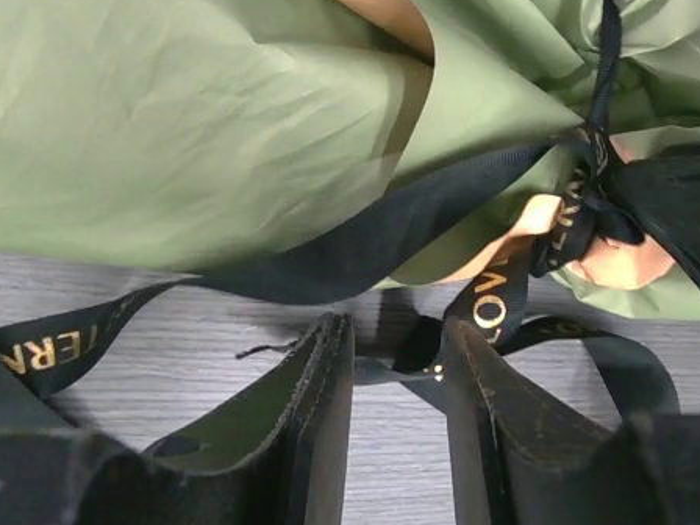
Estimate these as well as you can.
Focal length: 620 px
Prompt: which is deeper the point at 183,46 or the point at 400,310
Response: the point at 400,310

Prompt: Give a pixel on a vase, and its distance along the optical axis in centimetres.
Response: not found

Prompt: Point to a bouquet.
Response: 146,82

